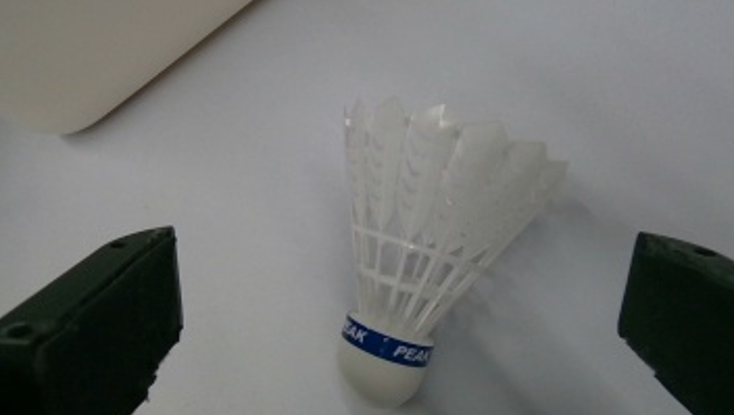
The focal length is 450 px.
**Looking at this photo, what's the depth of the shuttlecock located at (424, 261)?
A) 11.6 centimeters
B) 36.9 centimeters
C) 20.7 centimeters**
A) 11.6 centimeters

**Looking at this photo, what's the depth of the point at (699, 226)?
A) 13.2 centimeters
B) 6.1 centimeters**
A) 13.2 centimeters

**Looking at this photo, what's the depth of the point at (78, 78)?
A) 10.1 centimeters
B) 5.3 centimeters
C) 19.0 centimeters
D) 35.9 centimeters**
C) 19.0 centimeters

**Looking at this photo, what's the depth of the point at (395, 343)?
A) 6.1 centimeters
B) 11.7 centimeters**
B) 11.7 centimeters

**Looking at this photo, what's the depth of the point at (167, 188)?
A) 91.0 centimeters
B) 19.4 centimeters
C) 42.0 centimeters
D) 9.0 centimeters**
B) 19.4 centimeters

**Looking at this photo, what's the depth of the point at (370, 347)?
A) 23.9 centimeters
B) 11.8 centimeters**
B) 11.8 centimeters

